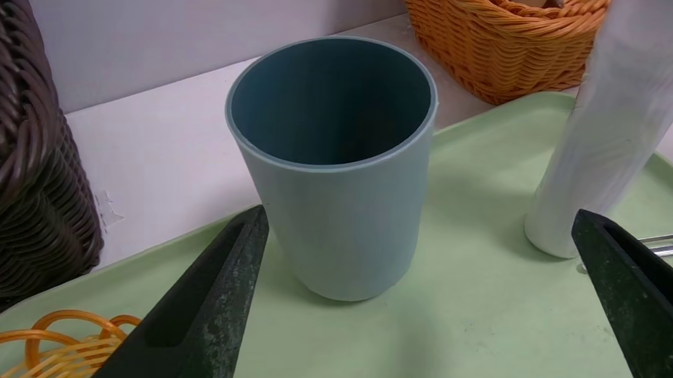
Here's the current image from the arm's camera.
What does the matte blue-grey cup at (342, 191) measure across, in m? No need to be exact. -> About 0.07 meters.
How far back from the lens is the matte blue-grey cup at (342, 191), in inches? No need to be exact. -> About 5 inches.
